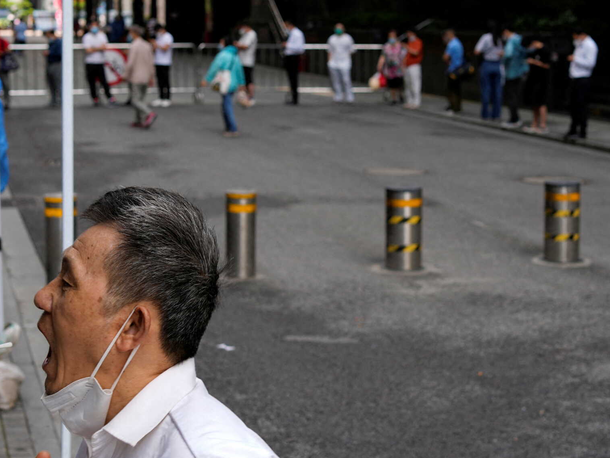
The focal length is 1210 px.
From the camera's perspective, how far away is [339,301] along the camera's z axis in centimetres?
962

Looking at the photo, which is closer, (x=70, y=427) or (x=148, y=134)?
(x=70, y=427)

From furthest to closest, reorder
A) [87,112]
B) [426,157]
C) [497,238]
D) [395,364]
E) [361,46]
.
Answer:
1. [361,46]
2. [87,112]
3. [426,157]
4. [497,238]
5. [395,364]

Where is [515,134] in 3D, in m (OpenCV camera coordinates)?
(4.13, -1.84, 23.67)

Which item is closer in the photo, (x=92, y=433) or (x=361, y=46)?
(x=92, y=433)

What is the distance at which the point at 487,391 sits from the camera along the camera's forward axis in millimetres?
7323

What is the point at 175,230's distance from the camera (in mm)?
2248

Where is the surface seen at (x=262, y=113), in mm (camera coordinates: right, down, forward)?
(-954, -2567, 26921)

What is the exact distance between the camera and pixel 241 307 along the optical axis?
9.42 meters

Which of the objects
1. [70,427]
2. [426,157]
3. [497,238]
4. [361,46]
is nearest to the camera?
[70,427]

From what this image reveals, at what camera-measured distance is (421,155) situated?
1981 cm

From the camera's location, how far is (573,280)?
10.4m

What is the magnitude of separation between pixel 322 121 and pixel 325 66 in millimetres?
14177

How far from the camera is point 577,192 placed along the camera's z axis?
1092cm

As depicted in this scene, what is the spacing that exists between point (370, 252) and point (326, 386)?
4408 millimetres

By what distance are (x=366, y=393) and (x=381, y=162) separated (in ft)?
38.5

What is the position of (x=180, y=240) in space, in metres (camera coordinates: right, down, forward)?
(-0.23, 0.02, 2.25)

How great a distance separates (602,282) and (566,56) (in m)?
17.4

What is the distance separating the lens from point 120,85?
3465 centimetres

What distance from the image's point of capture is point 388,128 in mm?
24143

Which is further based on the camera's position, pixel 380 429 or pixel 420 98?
pixel 420 98

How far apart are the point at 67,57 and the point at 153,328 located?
4162mm

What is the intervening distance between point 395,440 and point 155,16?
63.7 metres
